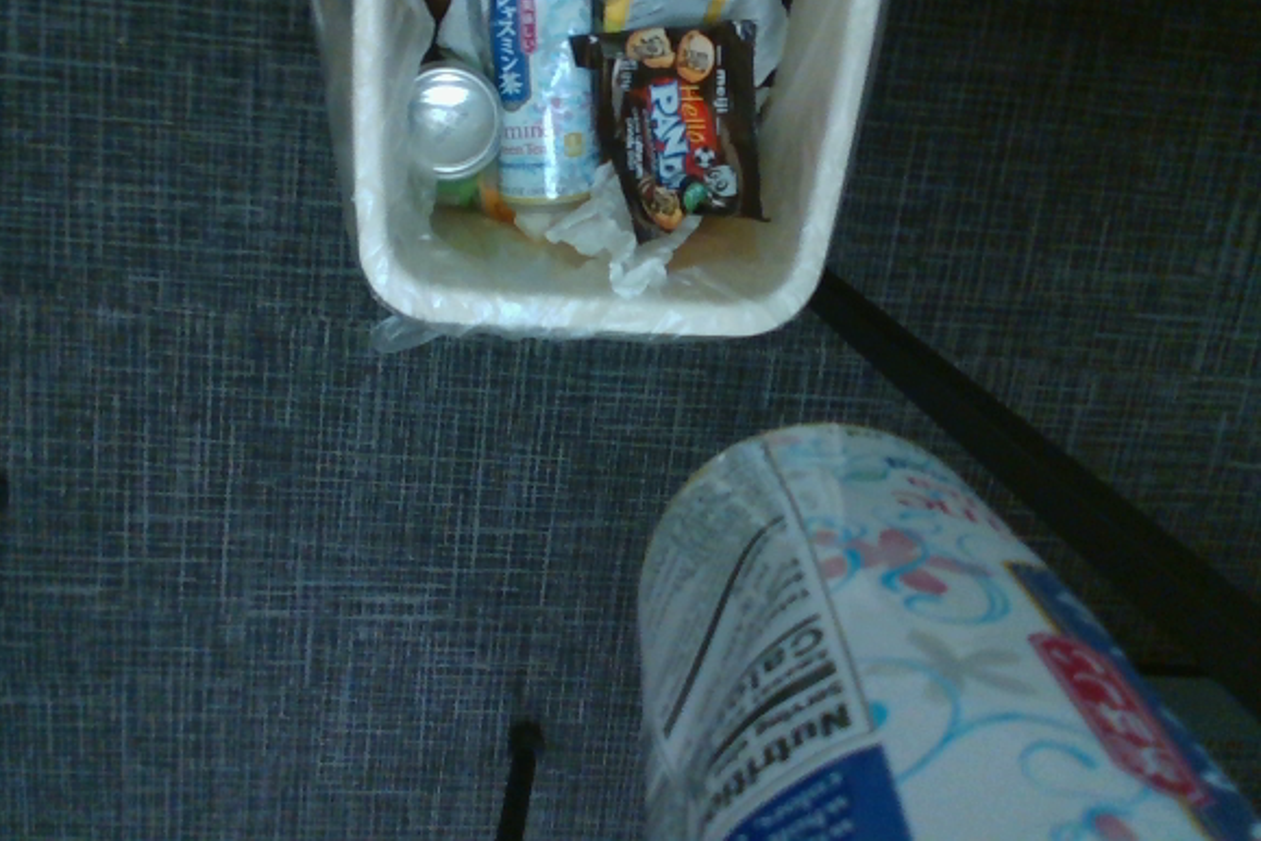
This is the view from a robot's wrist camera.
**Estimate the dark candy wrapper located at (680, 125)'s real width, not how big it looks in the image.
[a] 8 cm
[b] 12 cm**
a

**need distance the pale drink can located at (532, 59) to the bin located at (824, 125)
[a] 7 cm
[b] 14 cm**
b

